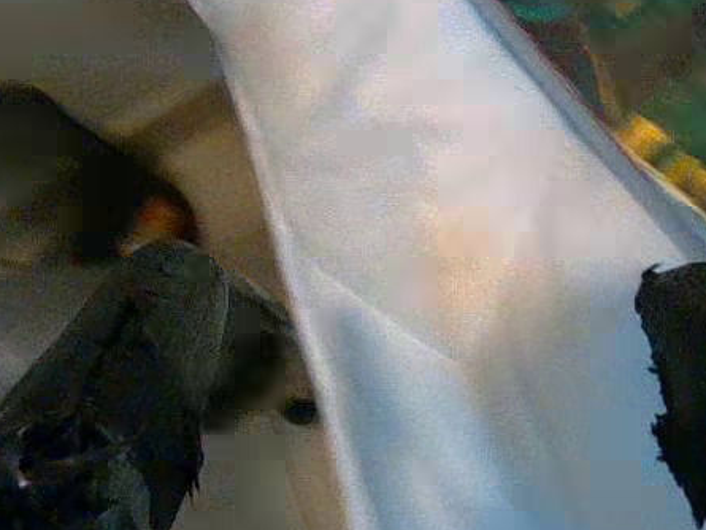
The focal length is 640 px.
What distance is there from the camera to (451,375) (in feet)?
0.508

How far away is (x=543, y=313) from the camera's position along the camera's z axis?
0.468 ft

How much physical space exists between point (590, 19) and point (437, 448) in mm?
104

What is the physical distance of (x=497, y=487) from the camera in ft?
0.460

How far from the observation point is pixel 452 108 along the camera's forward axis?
0.167 meters

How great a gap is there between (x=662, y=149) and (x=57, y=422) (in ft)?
0.382

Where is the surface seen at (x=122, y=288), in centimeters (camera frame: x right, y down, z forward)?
(-2.8, 0.3, 8.1)

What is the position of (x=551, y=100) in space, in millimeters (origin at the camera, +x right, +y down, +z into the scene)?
(48, -40, 151)

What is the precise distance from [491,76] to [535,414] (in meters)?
0.085

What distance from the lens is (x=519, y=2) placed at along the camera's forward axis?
0.479 feet

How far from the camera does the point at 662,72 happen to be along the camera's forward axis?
0.129 meters

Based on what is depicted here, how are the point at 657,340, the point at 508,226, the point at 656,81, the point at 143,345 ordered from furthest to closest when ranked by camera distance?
1. the point at 508,226
2. the point at 656,81
3. the point at 657,340
4. the point at 143,345

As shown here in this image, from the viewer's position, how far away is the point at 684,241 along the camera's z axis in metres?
0.126

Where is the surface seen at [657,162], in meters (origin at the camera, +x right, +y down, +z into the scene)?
(0.062, -0.021, 0.126)

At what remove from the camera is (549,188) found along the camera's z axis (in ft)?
0.490

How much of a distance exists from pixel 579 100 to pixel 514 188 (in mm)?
27

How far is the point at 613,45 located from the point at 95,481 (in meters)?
0.127

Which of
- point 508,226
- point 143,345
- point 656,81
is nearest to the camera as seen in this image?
point 143,345

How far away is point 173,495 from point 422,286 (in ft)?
0.323

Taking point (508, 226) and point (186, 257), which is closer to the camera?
point (186, 257)

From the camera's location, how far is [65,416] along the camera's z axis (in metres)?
0.065

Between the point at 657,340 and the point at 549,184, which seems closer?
the point at 657,340

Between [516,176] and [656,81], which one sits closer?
[656,81]
